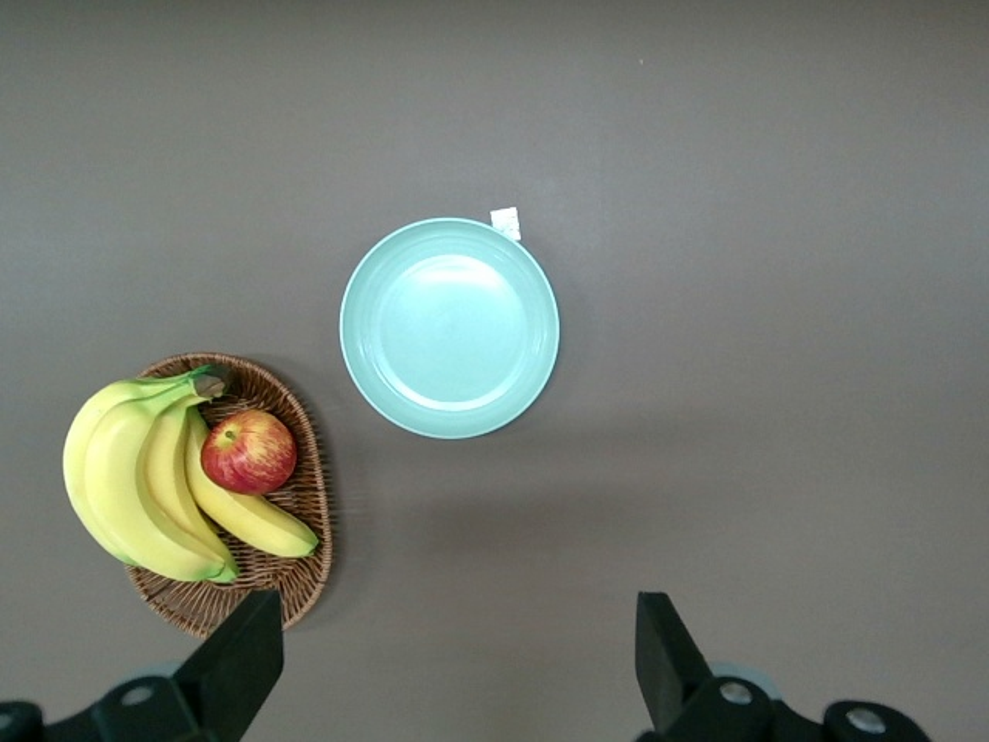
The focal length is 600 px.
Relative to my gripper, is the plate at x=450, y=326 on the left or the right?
left
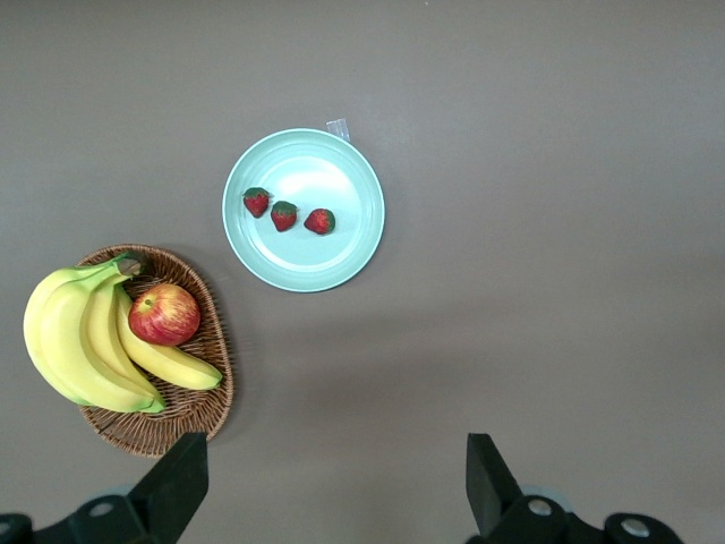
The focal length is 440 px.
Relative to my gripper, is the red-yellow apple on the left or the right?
left
